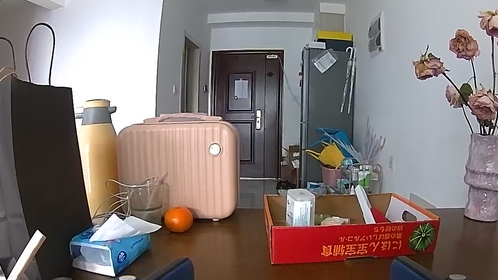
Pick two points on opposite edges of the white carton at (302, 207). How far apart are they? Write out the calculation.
Actual span ≈ 5.5 cm
Opposite edges: (286, 207), (315, 208)
Span in the image = √((315 − 286)² + (208 − 207)²) = 29 px
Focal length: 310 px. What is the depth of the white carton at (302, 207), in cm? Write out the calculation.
Depth = focal length × actual span ÷ span in the image = 310 × 5.5 ÷ 29 = 58.8 cm
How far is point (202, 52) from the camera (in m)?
4.221
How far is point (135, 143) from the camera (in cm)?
66.8
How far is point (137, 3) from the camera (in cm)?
246.8
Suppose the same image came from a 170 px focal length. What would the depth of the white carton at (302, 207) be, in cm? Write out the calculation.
Depth = focal length × actual span ÷ span in the image = 170 × 5.5 ÷ 29 = 32.2 cm
